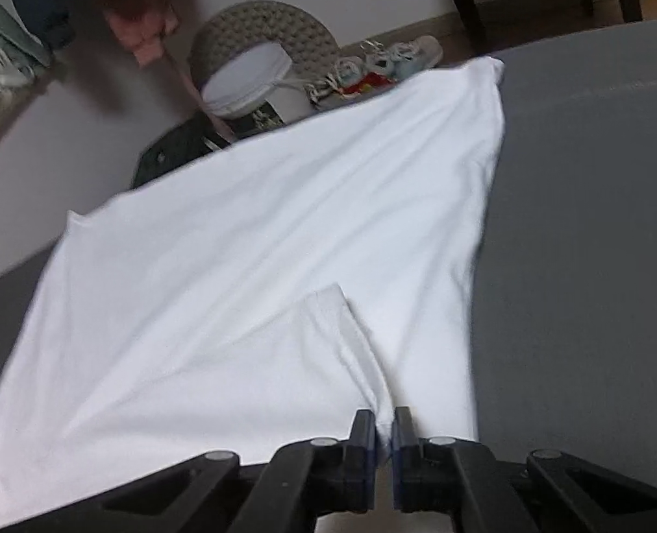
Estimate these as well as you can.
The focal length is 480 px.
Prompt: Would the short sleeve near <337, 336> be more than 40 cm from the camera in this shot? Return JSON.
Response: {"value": false}

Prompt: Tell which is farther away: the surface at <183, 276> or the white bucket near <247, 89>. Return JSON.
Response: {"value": "white bucket near <247, 89>"}

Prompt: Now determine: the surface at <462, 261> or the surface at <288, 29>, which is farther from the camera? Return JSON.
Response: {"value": "surface at <288, 29>"}

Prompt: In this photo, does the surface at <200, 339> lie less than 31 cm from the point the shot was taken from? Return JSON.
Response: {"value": true}

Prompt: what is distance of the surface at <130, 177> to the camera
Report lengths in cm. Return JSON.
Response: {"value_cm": 134.4}

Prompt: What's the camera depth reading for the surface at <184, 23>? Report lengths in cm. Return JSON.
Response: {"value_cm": 137.8}

